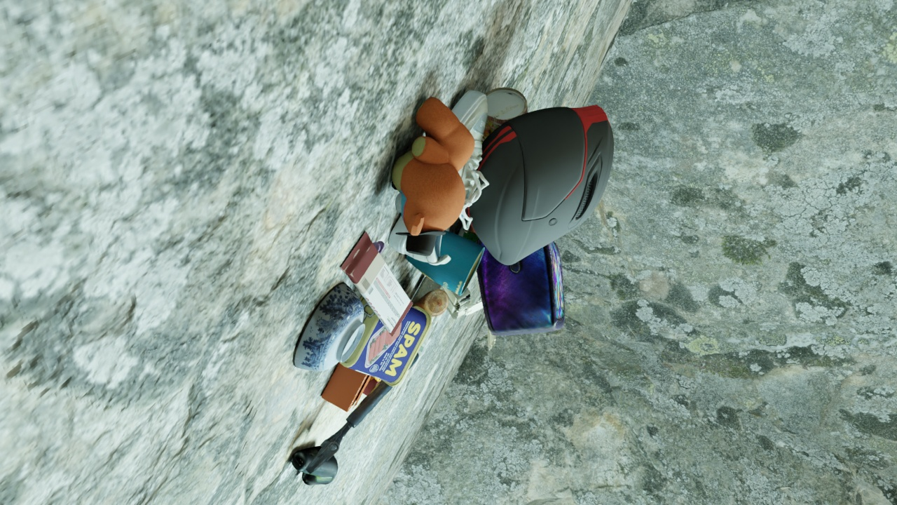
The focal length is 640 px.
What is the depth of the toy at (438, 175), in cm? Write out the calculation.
Opposite edges: (436, 97), (414, 236)
True span parallel to the image plane ≈ 16.2 cm
Span in pixels = sqrt((436 - 414)^2 + (236 - 97)^2) = 141 px
Distance = focal length * true span / span in pixels = 640 * 16.2 / 141 = 73.5 cm
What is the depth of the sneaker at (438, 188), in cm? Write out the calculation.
Opposite edges: (478, 91), (404, 255)
True span parallel to the image plane ≈ 24.3 cm
Span in pixels = sqrt((478 - 404)^2 + (255 - 91)^2) = 180 px
Distance = focal length * true span / span in pixels = 640 * 24.3 / 180 = 86.4 cm
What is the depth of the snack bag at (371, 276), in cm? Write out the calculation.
Opposite edges: (352, 248), (403, 317)
True span parallel to the image plane ≈ 10.7 cm
Span in pixels = sqrt((403 - 352)^2 + (317 - 248)^2) = 86 px
Distance = focal length * true span / span in pixels = 640 * 10.7 / 86 = 79.6 cm
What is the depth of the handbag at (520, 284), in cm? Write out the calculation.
Opposite edges: (548, 244), (548, 332)
True span parallel to the image plane ≈ 15.4 cm
Span in pixels = 332 - 244 = 88 px
Distance = focal length * true span / span in pixels = 640 * 15.4 / 88 = 112.0 cm
